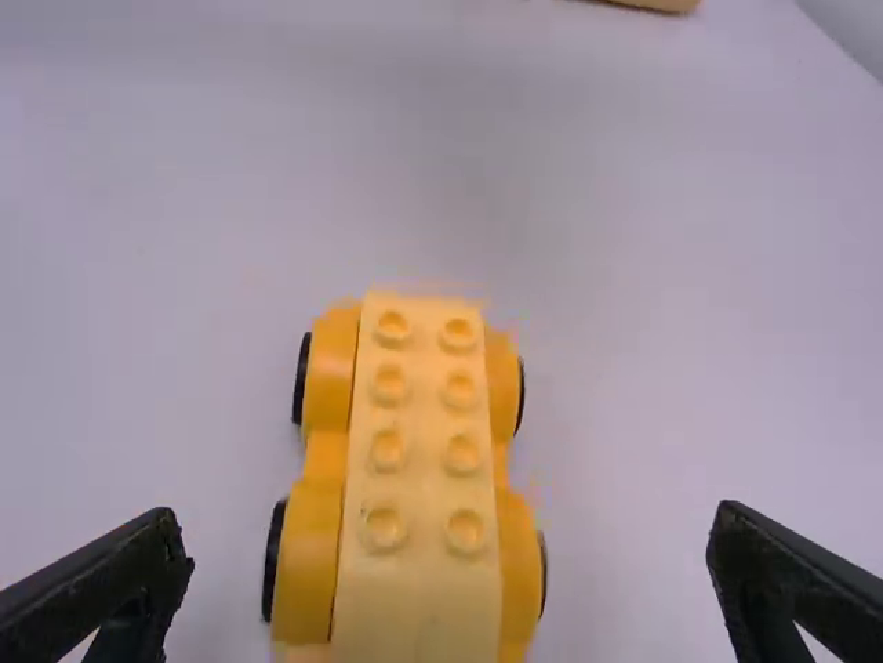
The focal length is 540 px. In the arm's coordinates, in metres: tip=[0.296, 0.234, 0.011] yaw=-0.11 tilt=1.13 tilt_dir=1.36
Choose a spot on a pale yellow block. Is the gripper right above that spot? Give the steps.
Pale yellow block: pixel (418, 597)
Spot straight below the gripper: (432, 560)
Gap right in the image: about -0.002 m
Gap up in the image: about -0.006 m
Image right, in the arm's axes = (cos(yaw), sin(yaw)) = (cos(-0.11), sin(-0.11)) = (0.994, -0.110)
Image up, in the arm's axes = (-sin(yaw), cos(yaw)) = (0.110, 0.994)
Move = gap right * image right + gap up * image up = -0.002 * (0.994, -0.110) + (-0.006) * (0.110, 0.994) = (-0.003, -0.006) m
Goal = tip + move = (0.296, 0.234) + (-0.003, -0.006) = (0.293, 0.228) m
Length of the move = sqrt((-0.003)^2 + (-0.006)^2) = 0.007 m
Lined up (within 0.02 m)? 0.007 < 0.02, so yes
